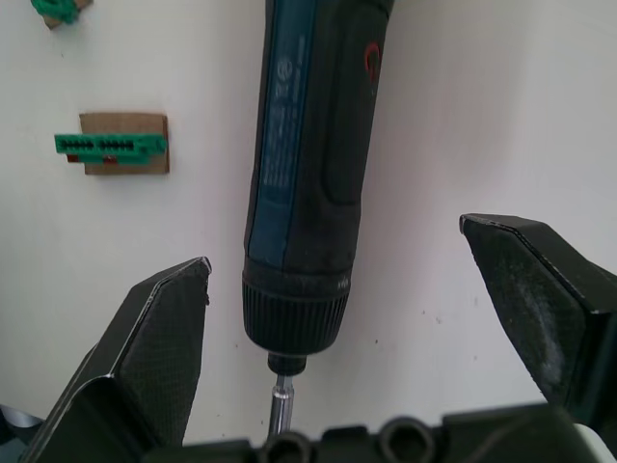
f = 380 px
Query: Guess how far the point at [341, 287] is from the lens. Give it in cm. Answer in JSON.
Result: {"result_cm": 12}
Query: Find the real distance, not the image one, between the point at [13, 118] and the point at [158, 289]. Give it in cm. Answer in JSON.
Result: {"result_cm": 16}
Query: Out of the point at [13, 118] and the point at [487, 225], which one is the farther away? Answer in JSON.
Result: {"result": "point at [13, 118]"}
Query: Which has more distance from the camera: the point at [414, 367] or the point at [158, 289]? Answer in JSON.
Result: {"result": "point at [414, 367]"}
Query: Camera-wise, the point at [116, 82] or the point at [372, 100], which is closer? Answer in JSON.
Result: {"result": "point at [372, 100]"}
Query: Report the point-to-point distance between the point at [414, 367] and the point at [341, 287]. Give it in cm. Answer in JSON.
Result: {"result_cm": 5}
